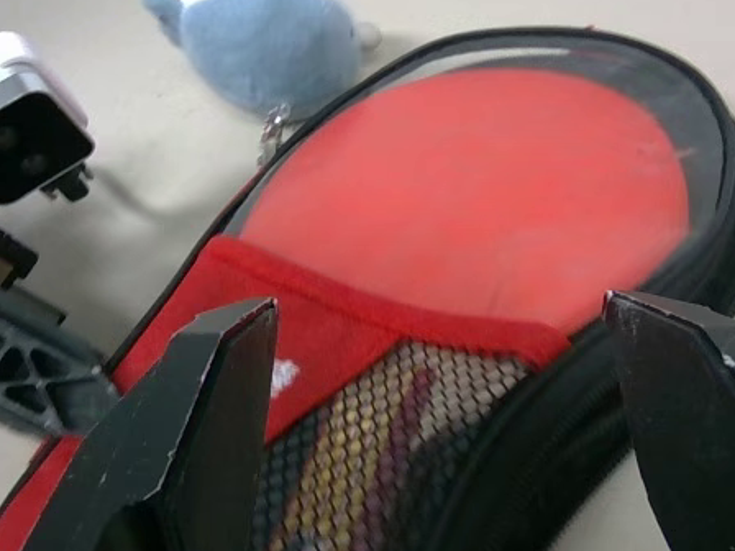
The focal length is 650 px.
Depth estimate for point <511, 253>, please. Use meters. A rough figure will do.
0.19 m.
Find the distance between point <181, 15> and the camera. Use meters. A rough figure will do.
0.27 m.
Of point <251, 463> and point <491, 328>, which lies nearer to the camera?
Point <251, 463>.
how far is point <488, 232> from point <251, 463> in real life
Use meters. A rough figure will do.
0.13 m.
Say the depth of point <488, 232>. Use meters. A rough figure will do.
0.20 m.
